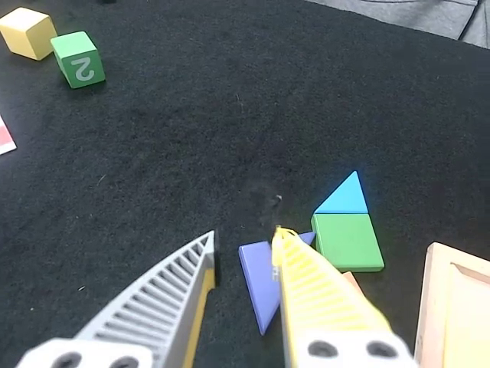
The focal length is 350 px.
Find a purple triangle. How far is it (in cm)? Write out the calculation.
Position in the image: (256, 256)
Opposite edges: (252, 243), (271, 318)
Span in the image = sqrt((271 - 252)**2 + (318 - 243)**2) = 77 px
True span ~ 4.0 cm
Distance from the camera = focal length * true span / span in the image = 350 * 4.0 / 77 = 18.2 cm
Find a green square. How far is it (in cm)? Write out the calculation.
Position in the image: (346, 237)
Opposite edges: (316, 243), (377, 243)
Span in the image = 377 - 316 = 61 px
True span ~ 3.5 cm
Distance from the camera = focal length * true span / span in the image = 350 * 3.5 / 61 = 20.1 cm
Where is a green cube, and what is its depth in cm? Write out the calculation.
Position in the image: (75, 51)
Opposite edges: (70, 34), (87, 85)
Span in the image = sqrt((87 - 70)**2 + (85 - 34)**2) = 54 px
True span ~ 4.0 cm
Distance from the camera = focal length * true span / span in the image = 350 * 4.0 / 54 = 25.9 cm
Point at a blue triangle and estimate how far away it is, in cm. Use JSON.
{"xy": [346, 199], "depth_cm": 21.5}
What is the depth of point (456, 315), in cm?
18.2
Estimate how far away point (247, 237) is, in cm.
20.4
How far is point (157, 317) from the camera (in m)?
0.088
